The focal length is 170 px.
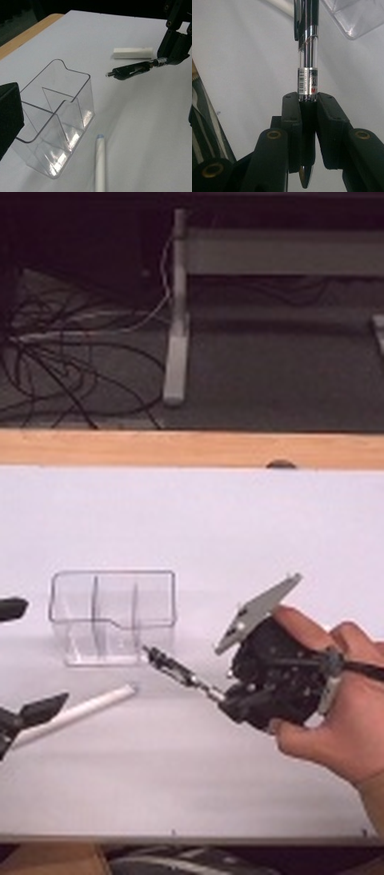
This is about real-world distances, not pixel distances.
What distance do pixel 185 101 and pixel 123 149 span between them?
14.7cm

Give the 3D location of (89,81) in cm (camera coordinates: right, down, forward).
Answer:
(-0.8, -2.1, 24.6)

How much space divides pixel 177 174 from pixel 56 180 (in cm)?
16.2

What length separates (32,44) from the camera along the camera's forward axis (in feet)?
1.654

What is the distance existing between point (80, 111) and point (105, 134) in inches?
2.52

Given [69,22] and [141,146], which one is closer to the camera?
[141,146]

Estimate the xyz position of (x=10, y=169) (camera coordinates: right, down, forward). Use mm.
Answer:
(-125, 108, 252)

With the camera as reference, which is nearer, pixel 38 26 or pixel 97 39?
pixel 97 39

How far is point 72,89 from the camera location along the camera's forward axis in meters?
0.282

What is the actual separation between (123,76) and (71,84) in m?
0.109

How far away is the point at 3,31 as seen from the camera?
2.094 metres

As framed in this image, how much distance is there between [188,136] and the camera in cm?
26.4

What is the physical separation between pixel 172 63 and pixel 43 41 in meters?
0.398

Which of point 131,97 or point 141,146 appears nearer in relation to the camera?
point 141,146

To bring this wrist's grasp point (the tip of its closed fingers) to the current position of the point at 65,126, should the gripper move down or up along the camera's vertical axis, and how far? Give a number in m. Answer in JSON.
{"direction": "down", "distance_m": 0.035}

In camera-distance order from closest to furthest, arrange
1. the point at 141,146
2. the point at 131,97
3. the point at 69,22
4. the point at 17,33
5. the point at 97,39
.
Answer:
the point at 141,146 → the point at 131,97 → the point at 97,39 → the point at 69,22 → the point at 17,33

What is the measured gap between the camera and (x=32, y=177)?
0.241m

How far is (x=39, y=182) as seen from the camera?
9.25 inches

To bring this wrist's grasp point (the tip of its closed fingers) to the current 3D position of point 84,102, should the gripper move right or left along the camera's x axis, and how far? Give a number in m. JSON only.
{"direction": "left", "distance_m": 0.025}

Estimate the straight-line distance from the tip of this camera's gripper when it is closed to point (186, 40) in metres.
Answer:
0.157

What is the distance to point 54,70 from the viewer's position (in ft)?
0.858

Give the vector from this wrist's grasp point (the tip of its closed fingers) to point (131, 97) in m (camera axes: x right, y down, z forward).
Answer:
(0.059, 0.000, 0.218)

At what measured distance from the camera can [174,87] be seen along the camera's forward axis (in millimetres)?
336

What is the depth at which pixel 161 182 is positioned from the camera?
223 millimetres

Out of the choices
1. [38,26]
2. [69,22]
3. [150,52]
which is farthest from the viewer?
[38,26]

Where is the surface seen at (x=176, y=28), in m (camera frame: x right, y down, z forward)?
(0.109, -0.092, 0.236)

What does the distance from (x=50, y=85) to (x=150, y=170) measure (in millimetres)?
187
